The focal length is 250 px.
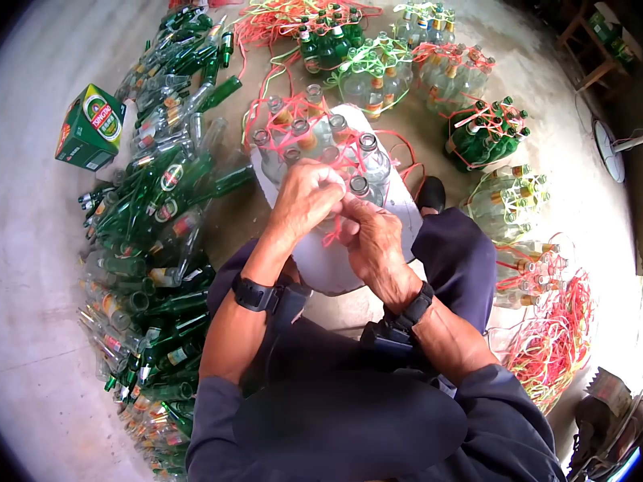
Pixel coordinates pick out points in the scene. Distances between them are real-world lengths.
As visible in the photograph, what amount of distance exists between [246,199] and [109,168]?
69.5 centimetres

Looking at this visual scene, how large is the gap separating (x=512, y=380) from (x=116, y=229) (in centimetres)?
110.5

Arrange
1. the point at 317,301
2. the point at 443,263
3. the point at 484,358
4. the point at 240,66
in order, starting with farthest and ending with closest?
the point at 240,66 > the point at 317,301 > the point at 443,263 > the point at 484,358

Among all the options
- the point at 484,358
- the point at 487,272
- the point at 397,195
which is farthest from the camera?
the point at 397,195

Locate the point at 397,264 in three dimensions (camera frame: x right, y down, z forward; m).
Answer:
(0.091, 0.029, 0.287)

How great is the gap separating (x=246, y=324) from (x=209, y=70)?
3.900 feet

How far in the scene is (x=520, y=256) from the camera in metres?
0.560

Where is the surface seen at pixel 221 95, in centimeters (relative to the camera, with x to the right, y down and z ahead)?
(-43.5, -63.0, 87.3)

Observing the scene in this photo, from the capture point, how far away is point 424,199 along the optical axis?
745mm

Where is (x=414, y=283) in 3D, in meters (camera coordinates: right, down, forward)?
(0.115, 0.052, 0.287)

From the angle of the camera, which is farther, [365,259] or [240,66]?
[240,66]

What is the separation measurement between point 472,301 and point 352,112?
534 millimetres

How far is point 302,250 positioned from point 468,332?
16.68 inches

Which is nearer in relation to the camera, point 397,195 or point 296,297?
point 296,297

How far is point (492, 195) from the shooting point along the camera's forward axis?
564 mm

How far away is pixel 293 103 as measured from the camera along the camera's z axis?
1.222 feet

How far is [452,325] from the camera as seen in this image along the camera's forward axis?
276mm

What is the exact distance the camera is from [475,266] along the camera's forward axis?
1.037ft

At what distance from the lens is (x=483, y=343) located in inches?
10.29

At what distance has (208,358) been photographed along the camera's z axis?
0.956 ft

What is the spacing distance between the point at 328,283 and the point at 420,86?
0.801m

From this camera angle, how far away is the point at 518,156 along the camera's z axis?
742 millimetres

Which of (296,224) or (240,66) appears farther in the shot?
(240,66)
